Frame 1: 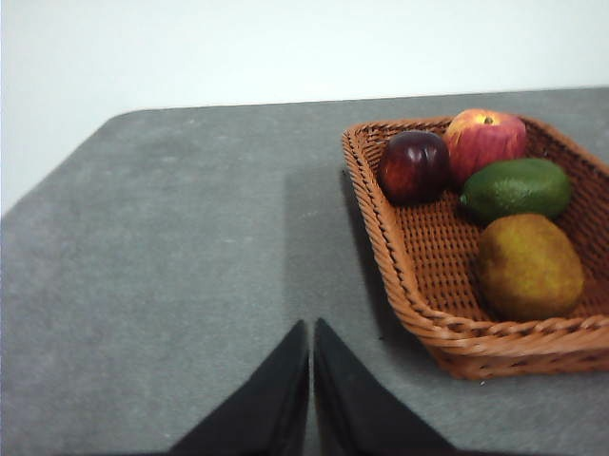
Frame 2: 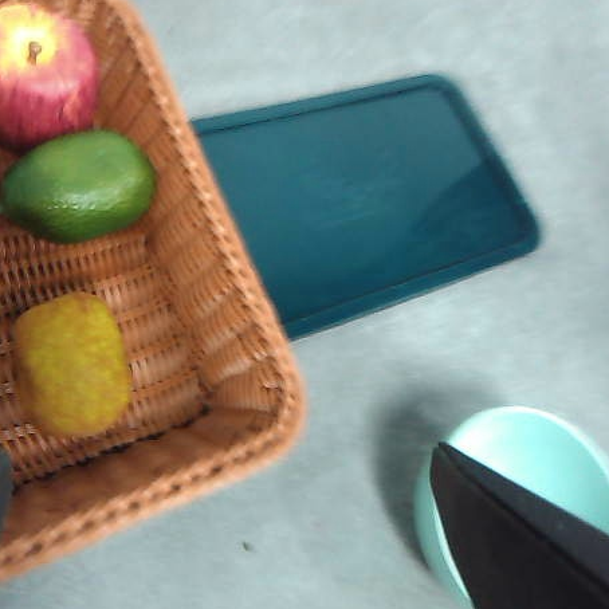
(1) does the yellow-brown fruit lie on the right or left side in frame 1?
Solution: Right
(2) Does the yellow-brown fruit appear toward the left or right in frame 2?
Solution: Left
